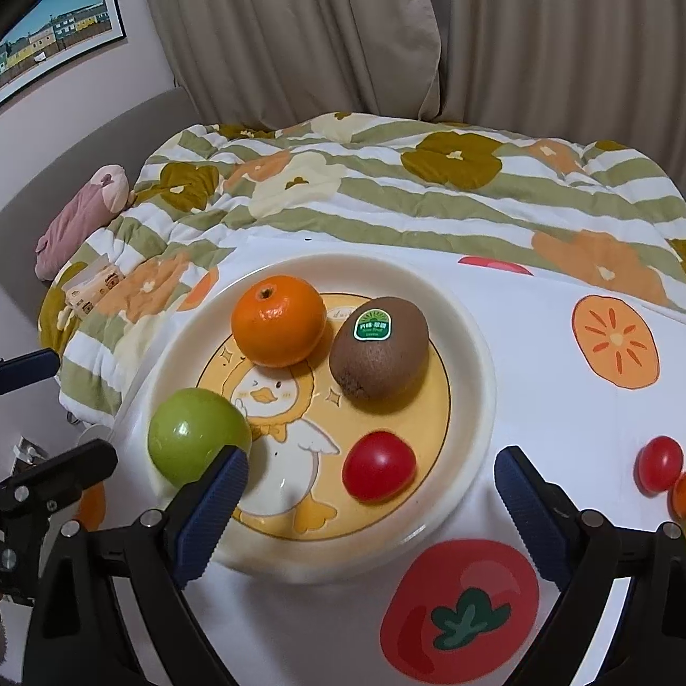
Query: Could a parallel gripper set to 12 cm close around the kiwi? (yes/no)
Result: yes
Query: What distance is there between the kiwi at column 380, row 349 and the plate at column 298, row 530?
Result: 9.9 cm
